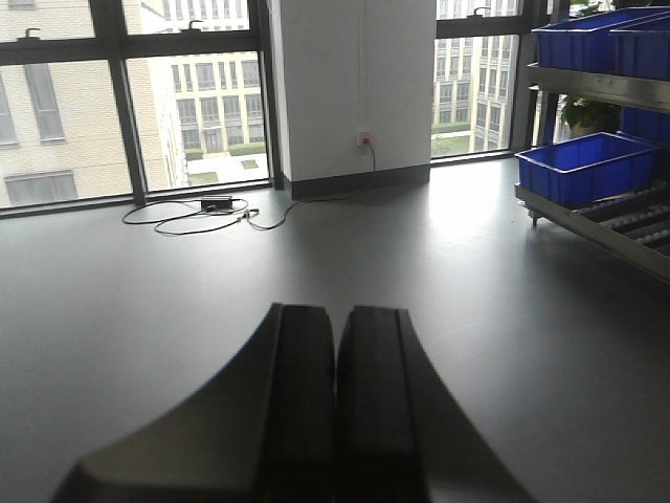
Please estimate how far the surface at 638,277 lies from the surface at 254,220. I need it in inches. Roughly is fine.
approx. 70 in
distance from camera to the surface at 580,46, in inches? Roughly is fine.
approx. 95 in
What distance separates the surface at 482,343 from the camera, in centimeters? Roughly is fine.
approx. 169 cm
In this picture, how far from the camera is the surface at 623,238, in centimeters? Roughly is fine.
approx. 234 cm
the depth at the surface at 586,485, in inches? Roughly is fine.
approx. 46 in
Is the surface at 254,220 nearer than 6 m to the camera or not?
yes
